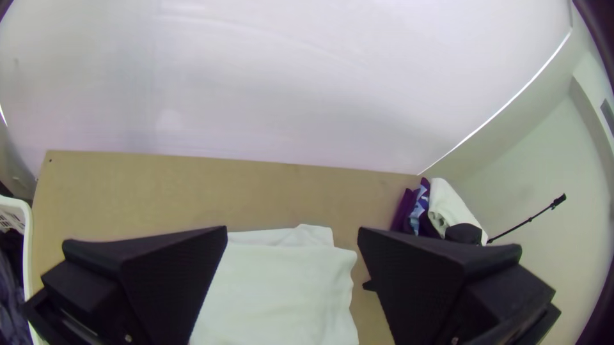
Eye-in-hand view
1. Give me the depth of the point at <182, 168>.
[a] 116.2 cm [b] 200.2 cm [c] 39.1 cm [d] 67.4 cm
[c]
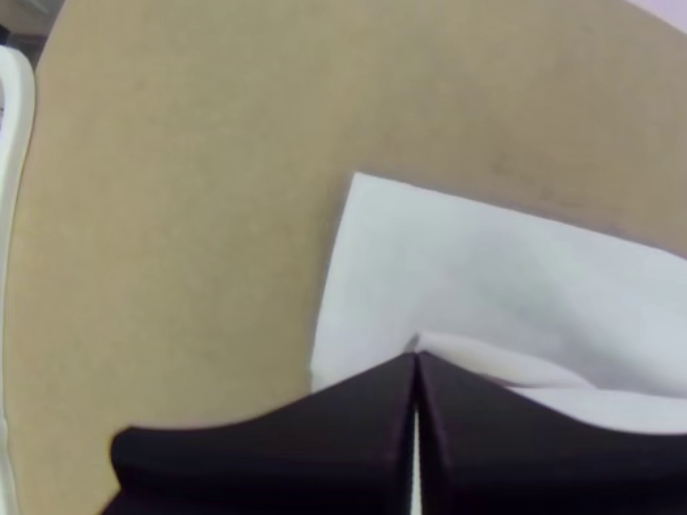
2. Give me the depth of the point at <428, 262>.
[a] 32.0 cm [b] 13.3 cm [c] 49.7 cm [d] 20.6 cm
[d]
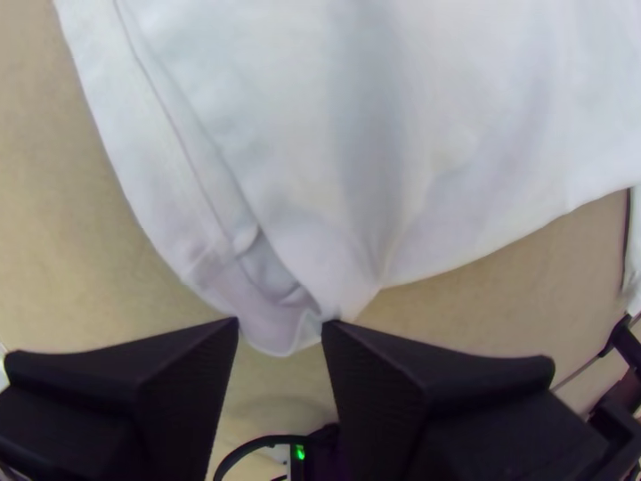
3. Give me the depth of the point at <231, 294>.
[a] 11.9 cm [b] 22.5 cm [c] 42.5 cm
[a]
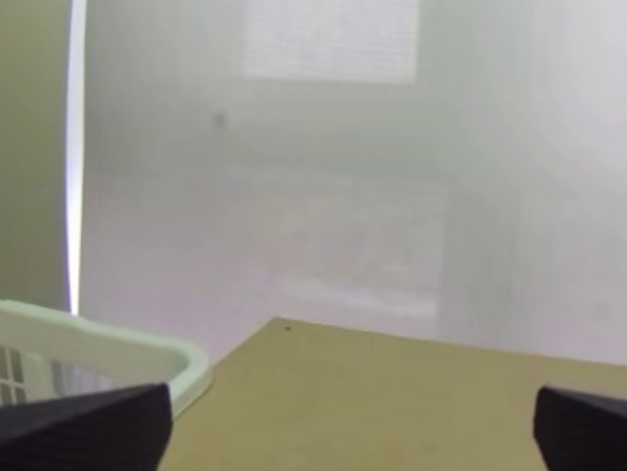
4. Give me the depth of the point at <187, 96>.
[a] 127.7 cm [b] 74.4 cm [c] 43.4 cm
[b]
